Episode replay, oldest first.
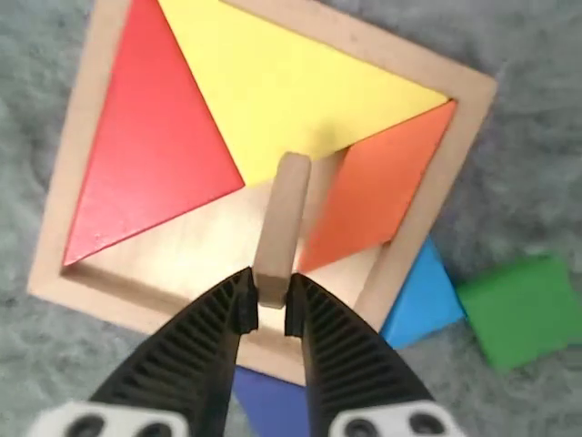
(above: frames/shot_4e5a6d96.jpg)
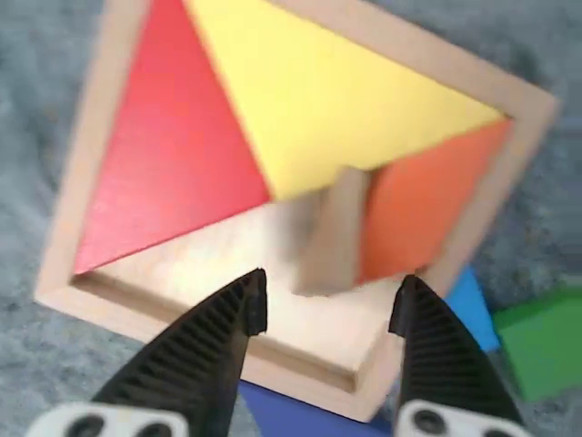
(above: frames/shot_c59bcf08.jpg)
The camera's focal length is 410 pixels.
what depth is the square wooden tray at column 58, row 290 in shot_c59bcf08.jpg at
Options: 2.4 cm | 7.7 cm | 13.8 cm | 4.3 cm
13.8 cm
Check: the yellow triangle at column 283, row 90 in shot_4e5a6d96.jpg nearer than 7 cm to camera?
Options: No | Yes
No
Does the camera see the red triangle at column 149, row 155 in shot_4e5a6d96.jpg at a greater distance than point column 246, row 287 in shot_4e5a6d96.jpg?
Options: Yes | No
Yes
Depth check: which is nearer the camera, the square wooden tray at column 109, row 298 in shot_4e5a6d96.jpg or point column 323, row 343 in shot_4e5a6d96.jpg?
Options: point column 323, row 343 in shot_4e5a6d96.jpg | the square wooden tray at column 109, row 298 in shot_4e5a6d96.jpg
point column 323, row 343 in shot_4e5a6d96.jpg
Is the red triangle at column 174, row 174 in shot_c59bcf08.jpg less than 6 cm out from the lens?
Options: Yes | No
No
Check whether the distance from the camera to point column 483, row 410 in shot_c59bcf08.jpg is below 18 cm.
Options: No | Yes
Yes
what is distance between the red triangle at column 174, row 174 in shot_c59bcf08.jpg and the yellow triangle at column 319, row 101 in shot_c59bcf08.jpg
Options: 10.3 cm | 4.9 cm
4.9 cm
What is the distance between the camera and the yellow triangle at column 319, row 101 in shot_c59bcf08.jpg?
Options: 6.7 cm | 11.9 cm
11.9 cm
